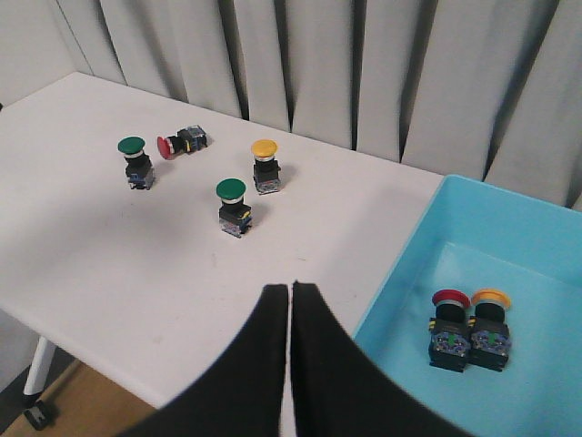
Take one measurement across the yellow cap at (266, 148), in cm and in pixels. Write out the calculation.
True size ~ 3.7 cm
Edge pixels: (251, 148), (276, 148)
Size in pixels = 276 - 251 = 25 px
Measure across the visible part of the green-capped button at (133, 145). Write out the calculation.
True size ~ 3.7 cm
Edge pixels: (118, 145), (144, 145)
Size in pixels = 144 - 118 = 26 px
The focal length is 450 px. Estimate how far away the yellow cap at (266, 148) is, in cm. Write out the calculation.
Depth = focal length * true size / size in pixels = 450 * 3.7 / 25 = 66.6 cm
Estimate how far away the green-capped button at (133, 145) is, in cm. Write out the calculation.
Depth = focal length * true size / size in pixels = 450 * 3.7 / 26 = 64.0 cm
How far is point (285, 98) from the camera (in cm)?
77.3
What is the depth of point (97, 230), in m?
0.641
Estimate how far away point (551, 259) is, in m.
0.532
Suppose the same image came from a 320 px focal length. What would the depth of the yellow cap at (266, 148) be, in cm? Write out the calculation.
Depth = focal length * true size / size in pixels = 320 * 3.7 / 25 = 47.4 cm
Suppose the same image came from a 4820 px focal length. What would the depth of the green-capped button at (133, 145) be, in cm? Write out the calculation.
Depth = focal length * true size / size in pixels = 4820 * 3.7 / 26 = 685.9 cm
